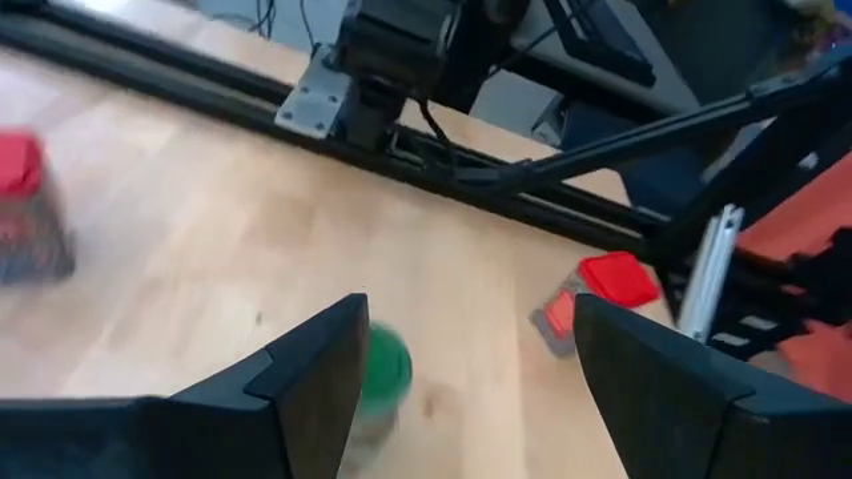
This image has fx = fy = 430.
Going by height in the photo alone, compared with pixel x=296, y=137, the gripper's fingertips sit lower.
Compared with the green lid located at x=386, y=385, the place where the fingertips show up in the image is higher.
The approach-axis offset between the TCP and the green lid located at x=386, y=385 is 5 cm.
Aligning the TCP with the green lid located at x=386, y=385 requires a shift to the left.
